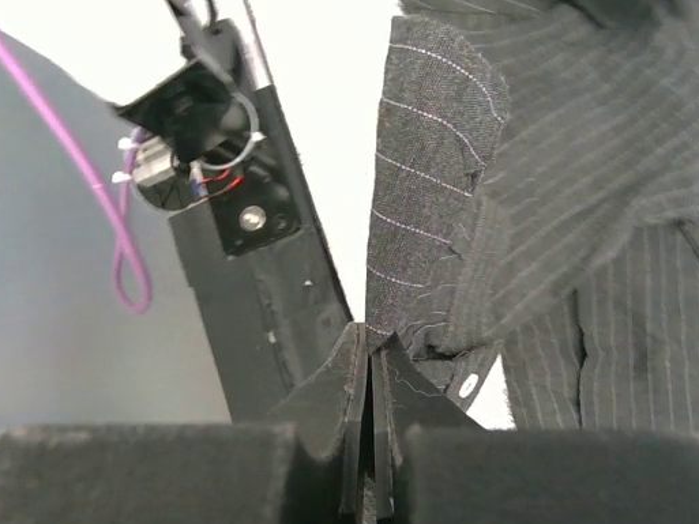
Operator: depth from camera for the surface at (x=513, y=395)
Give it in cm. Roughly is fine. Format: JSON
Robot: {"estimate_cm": 37}
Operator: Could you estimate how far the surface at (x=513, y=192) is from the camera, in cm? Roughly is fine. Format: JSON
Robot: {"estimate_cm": 38}
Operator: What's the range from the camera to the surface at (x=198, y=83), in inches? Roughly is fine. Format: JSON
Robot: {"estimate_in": 13}
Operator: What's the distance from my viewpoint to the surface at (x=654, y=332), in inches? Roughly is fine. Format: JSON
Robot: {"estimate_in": 13}
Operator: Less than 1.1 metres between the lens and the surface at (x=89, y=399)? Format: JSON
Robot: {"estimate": true}
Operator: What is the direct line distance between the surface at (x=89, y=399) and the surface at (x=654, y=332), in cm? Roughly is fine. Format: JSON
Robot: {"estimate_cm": 46}
